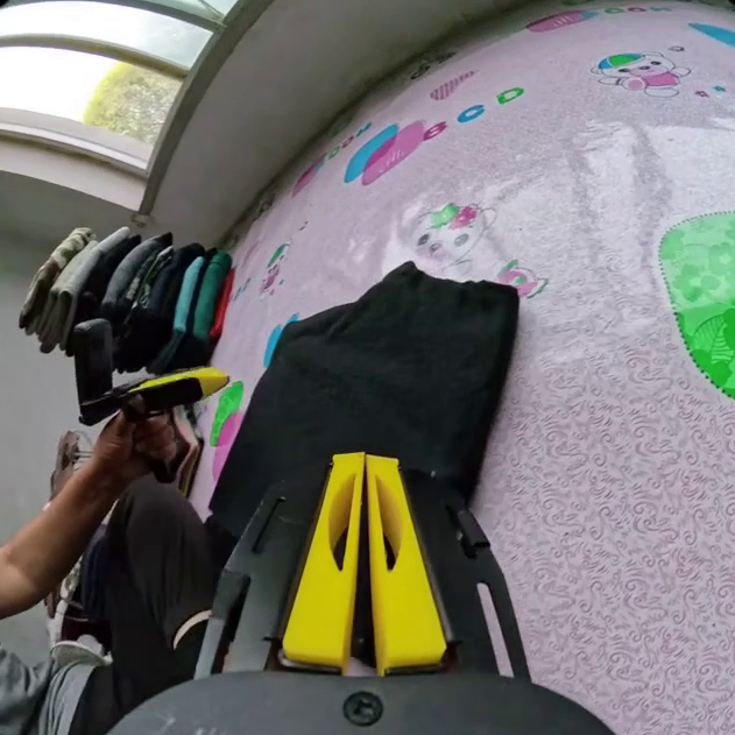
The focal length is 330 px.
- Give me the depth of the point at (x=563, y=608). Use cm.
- 15.7 centimetres.
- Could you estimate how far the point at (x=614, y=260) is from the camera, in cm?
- 23.5 centimetres.
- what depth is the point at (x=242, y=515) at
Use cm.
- 36.3 centimetres.
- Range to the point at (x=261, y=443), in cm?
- 39.6 centimetres.
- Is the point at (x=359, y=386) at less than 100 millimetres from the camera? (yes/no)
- No.
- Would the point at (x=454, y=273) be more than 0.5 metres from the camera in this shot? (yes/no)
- No.
